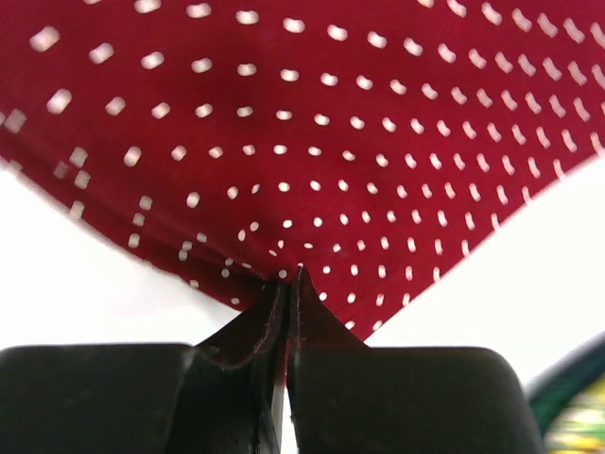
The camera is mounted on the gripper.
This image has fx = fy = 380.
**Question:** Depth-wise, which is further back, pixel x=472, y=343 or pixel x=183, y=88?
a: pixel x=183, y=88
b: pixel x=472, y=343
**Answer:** b

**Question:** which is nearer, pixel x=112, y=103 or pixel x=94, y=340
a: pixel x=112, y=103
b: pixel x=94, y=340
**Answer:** a

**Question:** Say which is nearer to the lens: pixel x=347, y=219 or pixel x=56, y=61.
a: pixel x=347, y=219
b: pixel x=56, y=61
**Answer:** b

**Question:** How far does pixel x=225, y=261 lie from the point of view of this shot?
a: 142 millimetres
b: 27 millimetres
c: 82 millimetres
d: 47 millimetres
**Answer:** a

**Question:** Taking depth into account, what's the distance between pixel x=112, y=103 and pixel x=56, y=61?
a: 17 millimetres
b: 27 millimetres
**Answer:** a

